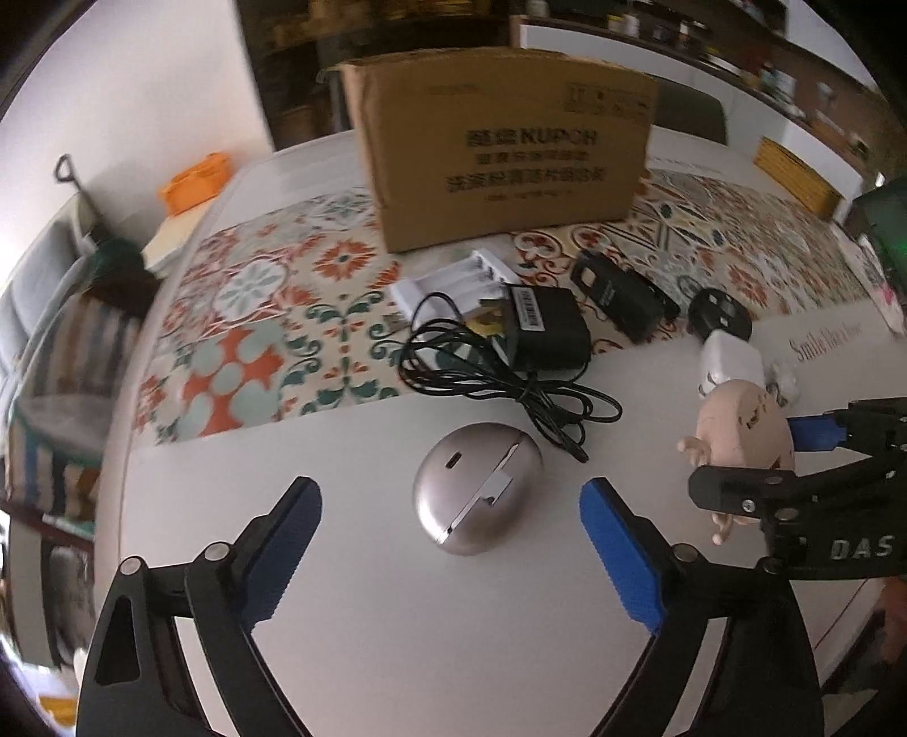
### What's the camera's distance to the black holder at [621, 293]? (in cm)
19.6 cm

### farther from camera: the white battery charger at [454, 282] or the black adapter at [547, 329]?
the white battery charger

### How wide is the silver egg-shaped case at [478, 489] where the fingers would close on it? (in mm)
46 mm

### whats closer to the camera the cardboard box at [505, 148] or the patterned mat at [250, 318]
the cardboard box

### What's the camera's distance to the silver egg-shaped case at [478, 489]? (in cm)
13.5 cm

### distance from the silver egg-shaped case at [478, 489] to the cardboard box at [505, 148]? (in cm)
21.0 cm

